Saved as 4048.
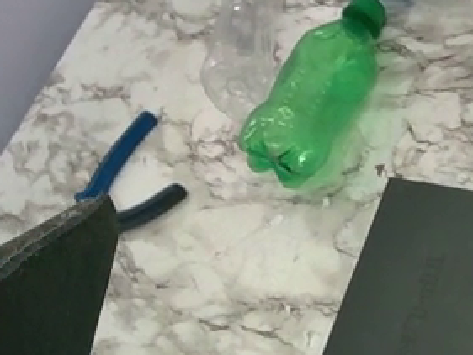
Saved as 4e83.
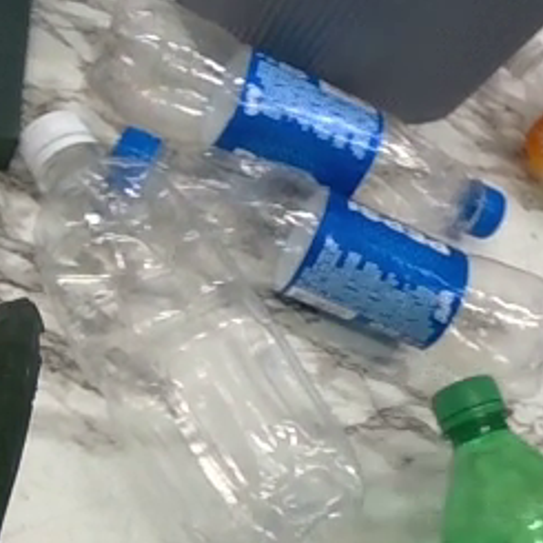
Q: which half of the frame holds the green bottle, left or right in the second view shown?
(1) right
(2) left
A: 1
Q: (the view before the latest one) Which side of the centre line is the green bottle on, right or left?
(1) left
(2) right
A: 2
